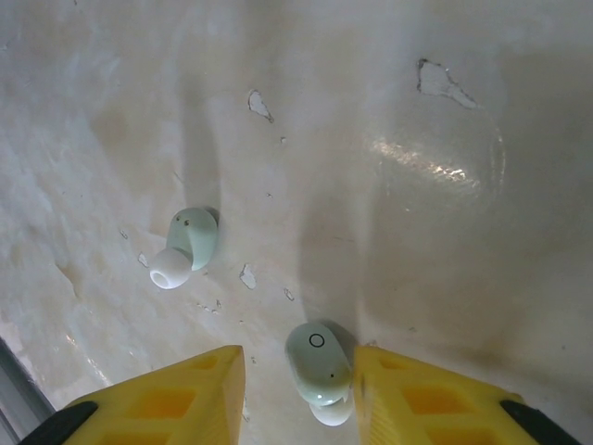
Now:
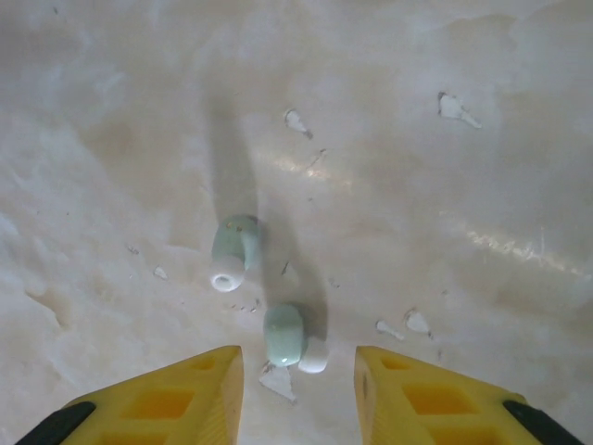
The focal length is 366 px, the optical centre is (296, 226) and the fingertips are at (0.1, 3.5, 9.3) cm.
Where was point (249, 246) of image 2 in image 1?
[199, 242]
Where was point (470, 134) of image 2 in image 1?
[458, 117]
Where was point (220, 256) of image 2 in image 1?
[166, 249]
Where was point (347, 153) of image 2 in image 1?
[309, 141]
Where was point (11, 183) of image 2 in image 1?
[47, 164]
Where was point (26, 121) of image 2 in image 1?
[56, 109]
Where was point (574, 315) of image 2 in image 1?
out of view
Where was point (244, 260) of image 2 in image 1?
[191, 257]
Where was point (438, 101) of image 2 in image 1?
[418, 72]
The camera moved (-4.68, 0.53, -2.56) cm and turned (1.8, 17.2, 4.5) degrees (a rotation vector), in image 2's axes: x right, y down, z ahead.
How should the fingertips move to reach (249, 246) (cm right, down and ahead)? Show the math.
In image 1: (199, 242)
Lens distortion: small
With the camera's turn undone = (199, 242) rotated by (-1.8, -17.2, -4.5) degrees = (69, 270)
Disparity in x = 69 − 249 = -180 px
Pixels from centre = 69 − 296 = -227 px
Depth = (focal length × move right − pixels from centre × move ahead) / disparity = (366 × (-4.68) − (-227) × (-2.56)) / (-180) = (-1712.88 − 581.12) / (-180) = -2294 / (-180) = 12.7 cm
Right of the camera = (x − centre x) × depth / focal length = (249 − 296) × 12.7 / 366 = -1.6 cm
Down from the camera = (y − centre y) × depth / focal length = (246 − 226) × 12.7 / 366 = 0.7 cm
From the fingertips = (right, down, depth) − fingertips = (-1.6, 0.7, 12.7) − (0.1, 3.5, 9.3) = (-1.7, -2.8, 3.4) cm
Between the fingers? no
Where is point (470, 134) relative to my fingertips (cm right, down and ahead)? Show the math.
In image 1: (458, 117)
Lens distortion: small
With the camera's turn undone = (458, 117) rotated by (-1.8, -17.2, -4.5) degrees = (331, 130)
Disparity in x = 331 − 470 = -139 px
Pixels from centre = 331 − 296 = 35 px
Depth = (focal length × move right − pixels from centre × move ahead) / disparity = (366 × (-4.68) − 35 × (-2.56)) / (-139) = (-1712.88 − (-89.6)) / (-139) = -1623.28 / (-139) = 11.7 cm
Right of the camera = (x − centre x) × depth / focal length = (470 − 296) × 11.7 / 366 = 5.6 cm
Down from the camera = (y − centre y) × depth / focal length = (134 − 226) × 11.7 / 366 = -2.9 cm
From the fingertips = (right, down, depth) − fingertips = (5.6, -2.9, 11.7) − (0.1, 3.5, 9.3) = (5.5, -6.4, 2.4) cm
Between the fingers? no
